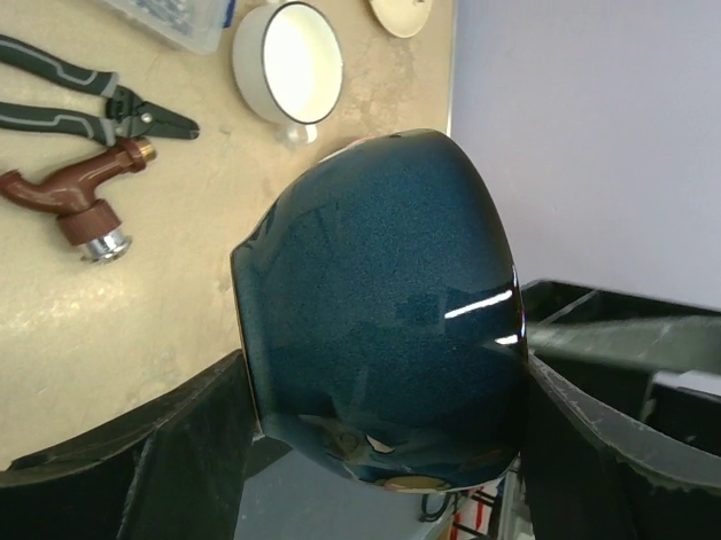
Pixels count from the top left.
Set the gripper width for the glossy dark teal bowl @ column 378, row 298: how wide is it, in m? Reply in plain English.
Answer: Side to side, the width of the glossy dark teal bowl @ column 378, row 298 is about 0.071 metres.
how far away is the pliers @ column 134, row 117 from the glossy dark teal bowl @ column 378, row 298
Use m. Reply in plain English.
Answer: Measured point to point, the glossy dark teal bowl @ column 378, row 298 and the pliers @ column 134, row 117 are 0.370 metres apart.
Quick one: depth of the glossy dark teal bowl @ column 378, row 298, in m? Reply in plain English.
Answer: The camera sees the glossy dark teal bowl @ column 378, row 298 at a depth of 0.117 metres.
